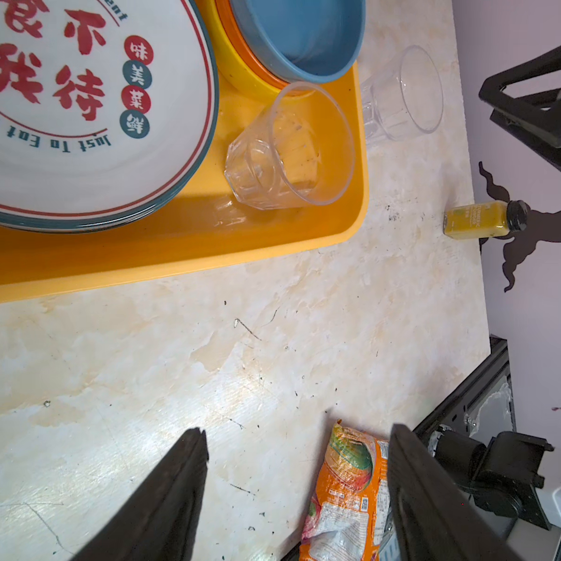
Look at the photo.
Seen in this image, does the yellow bowl seen at (231, 73) lie right or left of the gripper?
left
Given the location of the yellow bowl seen at (231, 73), what camera-frame translation (left/right, up/down, forward/back) would bring the white plate seen at (34, 122) to it?
right: 10.5 centimeters, up: 6.1 centimeters and forward: 5.9 centimeters
